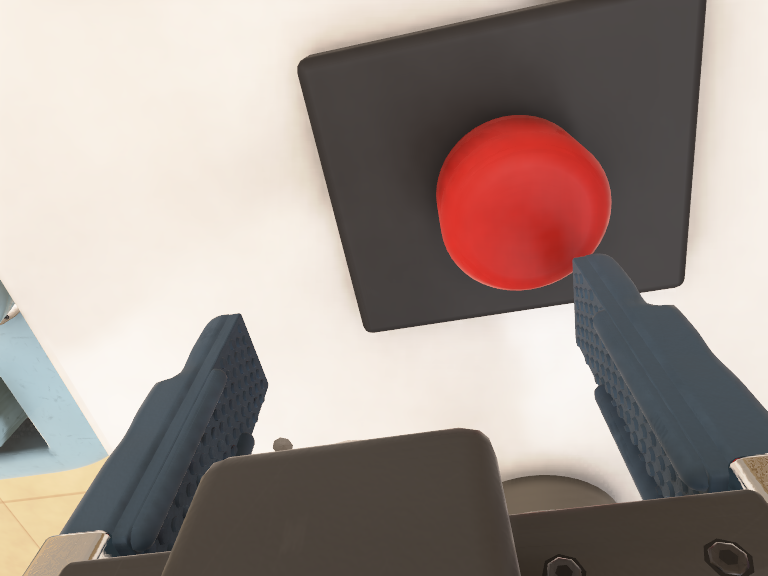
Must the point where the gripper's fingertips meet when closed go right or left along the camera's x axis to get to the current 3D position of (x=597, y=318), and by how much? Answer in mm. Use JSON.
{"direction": "right", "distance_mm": 41}

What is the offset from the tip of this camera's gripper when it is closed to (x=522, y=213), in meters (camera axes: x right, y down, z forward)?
(0.034, -0.033, 0.000)

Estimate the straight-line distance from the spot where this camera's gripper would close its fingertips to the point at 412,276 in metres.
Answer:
0.055

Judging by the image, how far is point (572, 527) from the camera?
6.6cm

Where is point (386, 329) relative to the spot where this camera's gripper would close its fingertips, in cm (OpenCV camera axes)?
(-0.6, 0.6, 6.5)

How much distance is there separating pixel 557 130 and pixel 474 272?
49 millimetres

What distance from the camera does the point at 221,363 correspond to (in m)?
0.138

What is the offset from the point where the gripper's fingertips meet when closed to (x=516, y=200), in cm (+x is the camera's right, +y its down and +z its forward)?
(3.1, -3.7, -0.2)

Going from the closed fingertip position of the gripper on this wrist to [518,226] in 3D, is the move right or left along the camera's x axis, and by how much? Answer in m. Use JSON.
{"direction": "right", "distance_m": 0.033}

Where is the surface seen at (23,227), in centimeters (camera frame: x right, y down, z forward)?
(-15.2, -2.6, 22.5)

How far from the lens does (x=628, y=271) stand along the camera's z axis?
0.206 metres

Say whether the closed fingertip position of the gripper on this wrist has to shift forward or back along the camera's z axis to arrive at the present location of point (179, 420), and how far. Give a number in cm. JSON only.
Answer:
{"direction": "back", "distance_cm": 4.0}

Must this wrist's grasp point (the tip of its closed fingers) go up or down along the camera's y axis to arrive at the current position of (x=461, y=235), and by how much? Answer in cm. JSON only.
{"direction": "up", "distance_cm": 2.7}

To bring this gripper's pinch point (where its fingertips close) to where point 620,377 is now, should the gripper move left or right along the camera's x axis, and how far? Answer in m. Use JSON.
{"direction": "right", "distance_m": 0.045}

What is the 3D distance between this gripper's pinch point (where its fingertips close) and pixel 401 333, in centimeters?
8.8

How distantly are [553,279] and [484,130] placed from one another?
0.052 metres

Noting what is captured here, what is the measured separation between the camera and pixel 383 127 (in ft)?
0.598

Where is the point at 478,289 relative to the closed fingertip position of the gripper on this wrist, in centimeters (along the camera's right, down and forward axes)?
(3.0, -1.1, 5.4)

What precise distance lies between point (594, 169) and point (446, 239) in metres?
0.047

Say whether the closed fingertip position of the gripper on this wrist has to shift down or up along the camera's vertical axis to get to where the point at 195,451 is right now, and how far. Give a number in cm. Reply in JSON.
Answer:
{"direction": "down", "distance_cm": 2.4}
